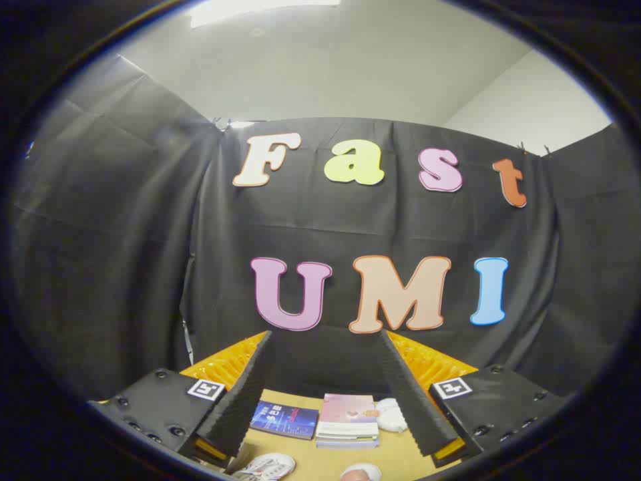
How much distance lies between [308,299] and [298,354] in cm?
27.2

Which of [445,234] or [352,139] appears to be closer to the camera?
[445,234]

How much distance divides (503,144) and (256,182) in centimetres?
135.9

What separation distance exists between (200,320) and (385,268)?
0.840 meters

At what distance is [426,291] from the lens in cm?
70.7

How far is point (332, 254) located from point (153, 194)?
82.3 cm

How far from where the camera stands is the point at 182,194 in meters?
0.885

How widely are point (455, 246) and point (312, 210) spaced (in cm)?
58.6

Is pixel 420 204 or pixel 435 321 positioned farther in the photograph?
pixel 420 204

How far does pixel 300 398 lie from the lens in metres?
0.599

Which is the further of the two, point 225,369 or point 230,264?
point 230,264

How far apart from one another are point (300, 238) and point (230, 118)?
1.220m

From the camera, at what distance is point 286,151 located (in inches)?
37.73

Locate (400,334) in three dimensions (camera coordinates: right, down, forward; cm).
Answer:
(28.6, 39.1, 69.0)

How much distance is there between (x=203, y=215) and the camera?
0.949 m

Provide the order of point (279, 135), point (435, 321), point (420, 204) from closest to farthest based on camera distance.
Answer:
point (435, 321) → point (420, 204) → point (279, 135)

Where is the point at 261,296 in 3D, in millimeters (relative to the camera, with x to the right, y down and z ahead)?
(-241, 258, 834)

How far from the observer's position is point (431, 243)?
2.452 feet

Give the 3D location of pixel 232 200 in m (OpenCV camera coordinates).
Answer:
(-0.419, -0.220, 0.961)

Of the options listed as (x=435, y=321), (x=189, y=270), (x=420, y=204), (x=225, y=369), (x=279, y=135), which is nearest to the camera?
(x=225, y=369)

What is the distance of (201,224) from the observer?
93.5 cm

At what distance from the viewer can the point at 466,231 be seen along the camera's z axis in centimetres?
72.9

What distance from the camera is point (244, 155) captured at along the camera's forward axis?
1.009 m
